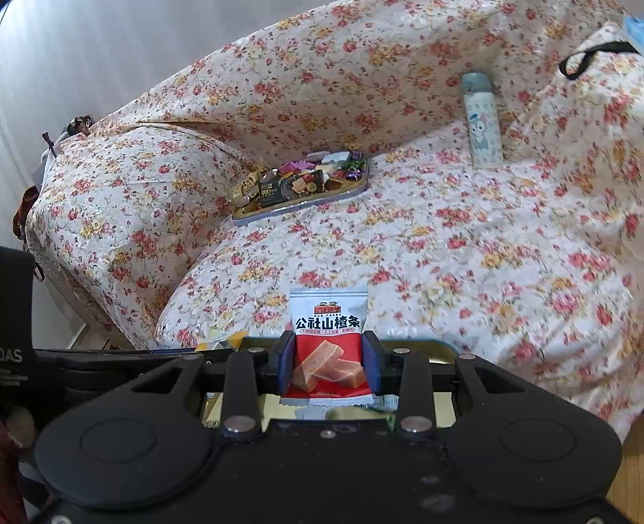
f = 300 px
Where along the depth axis is pixel (574, 250), counting from the camera?
[A] 192mm [B] 291mm
B

Depth reading at pixel (378, 73)?
[A] 502mm [B] 2082mm [C] 1022mm [D] 246mm
A

Which is closer: pixel (120, 346), the red-and-white haw-bar packet at (328, 339)?
[A] the red-and-white haw-bar packet at (328, 339) [B] pixel (120, 346)
A

Measure how far the red-and-white haw-bar packet at (328, 339) and pixel (378, 73) are from each other.
[A] 253mm [B] 556mm
B

How long would a straight line from pixel (360, 102) to pixel (120, 346) be?
[A] 1648mm [B] 845mm
B

Is distance camera to pixel (179, 288) smaller than 280mm?
[A] Yes [B] No
B

So how much further back is pixel (360, 102) than pixel (321, 439), then?
[A] 259mm [B] 520mm [C] 1043mm
B

